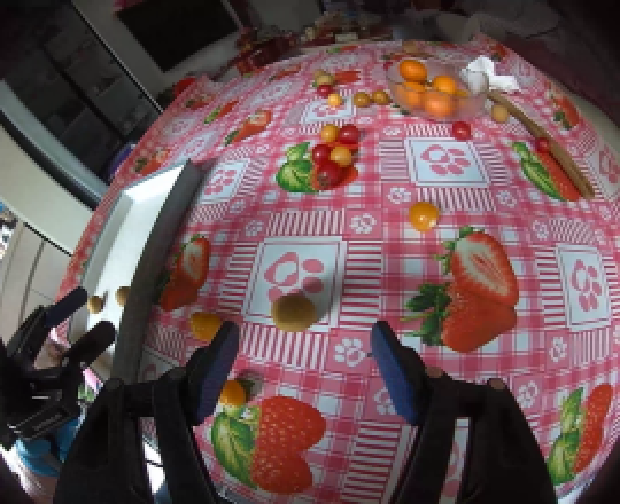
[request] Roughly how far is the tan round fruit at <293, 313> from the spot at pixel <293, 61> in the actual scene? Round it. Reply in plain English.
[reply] Somewhere around 63 cm.
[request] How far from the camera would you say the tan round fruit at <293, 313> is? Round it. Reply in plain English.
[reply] 14 cm or so.
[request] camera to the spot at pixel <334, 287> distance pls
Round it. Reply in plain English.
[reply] The depth is 16 cm.
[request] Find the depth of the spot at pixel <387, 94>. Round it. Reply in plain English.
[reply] It's roughly 25 cm from the lens.
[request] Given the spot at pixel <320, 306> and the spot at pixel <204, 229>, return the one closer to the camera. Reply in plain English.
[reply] The spot at pixel <320, 306>, I think.
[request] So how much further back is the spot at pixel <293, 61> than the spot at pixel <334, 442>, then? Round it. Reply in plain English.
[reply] Looks like 33 cm.
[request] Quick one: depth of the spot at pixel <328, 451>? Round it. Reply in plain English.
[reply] Depth: 11 cm.
